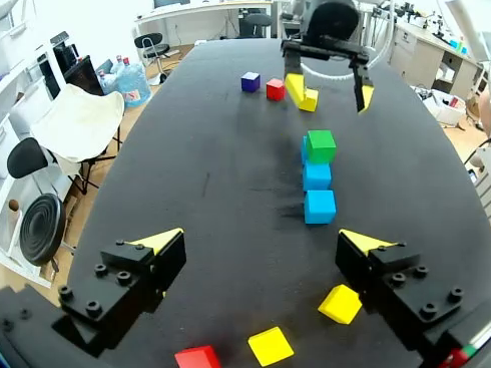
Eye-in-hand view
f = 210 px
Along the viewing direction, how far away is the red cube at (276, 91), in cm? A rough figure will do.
Estimated at 40 cm.

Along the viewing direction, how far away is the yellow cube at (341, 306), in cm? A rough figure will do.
Estimated at 15 cm.

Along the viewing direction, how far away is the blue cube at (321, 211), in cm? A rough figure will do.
Estimated at 22 cm.

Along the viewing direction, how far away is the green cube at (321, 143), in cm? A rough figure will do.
Estimated at 24 cm.

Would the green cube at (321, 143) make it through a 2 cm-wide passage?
no

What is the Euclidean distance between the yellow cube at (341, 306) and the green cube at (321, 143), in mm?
I'd say 181 mm.

